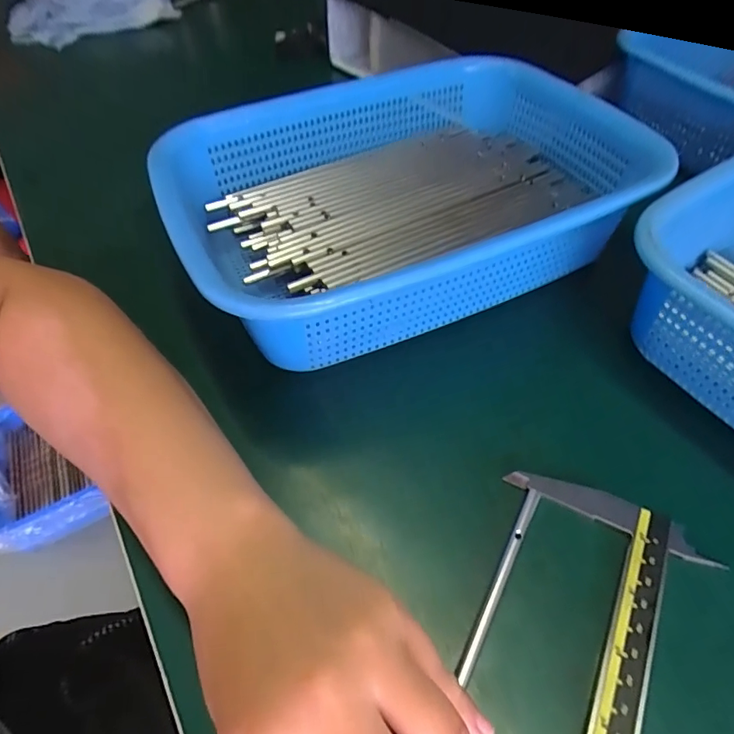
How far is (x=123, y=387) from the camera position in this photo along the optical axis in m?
0.22

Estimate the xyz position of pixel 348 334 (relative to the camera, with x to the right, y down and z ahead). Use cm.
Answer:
(-1.0, -1.7, 26.2)

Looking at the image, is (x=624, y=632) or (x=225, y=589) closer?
(x=225, y=589)

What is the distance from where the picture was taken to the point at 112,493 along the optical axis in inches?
8.01

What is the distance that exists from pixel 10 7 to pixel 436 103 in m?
0.53

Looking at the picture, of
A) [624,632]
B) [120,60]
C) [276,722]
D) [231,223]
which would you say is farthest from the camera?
[120,60]

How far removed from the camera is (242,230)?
347 mm

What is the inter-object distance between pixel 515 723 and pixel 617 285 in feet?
0.86

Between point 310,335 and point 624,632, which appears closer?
point 624,632

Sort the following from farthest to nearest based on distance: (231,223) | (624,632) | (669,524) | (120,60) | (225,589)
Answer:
(120,60) > (231,223) > (669,524) > (624,632) > (225,589)

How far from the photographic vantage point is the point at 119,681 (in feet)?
0.86

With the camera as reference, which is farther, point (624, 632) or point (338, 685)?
point (624, 632)

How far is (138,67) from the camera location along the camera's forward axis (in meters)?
0.58

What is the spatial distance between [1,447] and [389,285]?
1.04 meters

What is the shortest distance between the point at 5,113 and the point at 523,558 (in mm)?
694

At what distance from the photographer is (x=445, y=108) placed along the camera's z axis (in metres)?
0.39

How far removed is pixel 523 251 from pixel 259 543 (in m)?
0.20

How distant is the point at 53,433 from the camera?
22.1cm

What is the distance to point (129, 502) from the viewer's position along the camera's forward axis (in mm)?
198

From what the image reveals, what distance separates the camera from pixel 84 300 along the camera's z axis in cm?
24.3

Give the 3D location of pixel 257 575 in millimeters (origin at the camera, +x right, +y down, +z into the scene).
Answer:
(-39, 74, 173)

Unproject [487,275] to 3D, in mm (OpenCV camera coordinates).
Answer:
(68, -51, 273)

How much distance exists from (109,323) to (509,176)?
27.1cm
